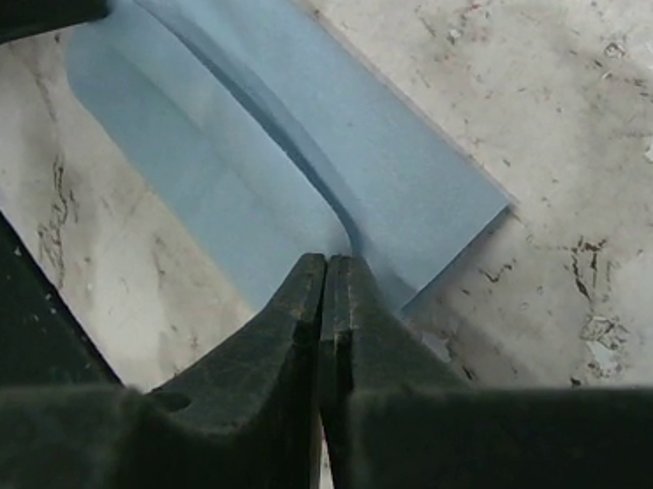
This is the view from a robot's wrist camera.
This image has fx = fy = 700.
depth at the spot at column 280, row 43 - 17.7 cm
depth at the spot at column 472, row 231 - 15.7 cm
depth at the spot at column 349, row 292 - 12.0 cm
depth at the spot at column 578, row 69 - 14.4 cm
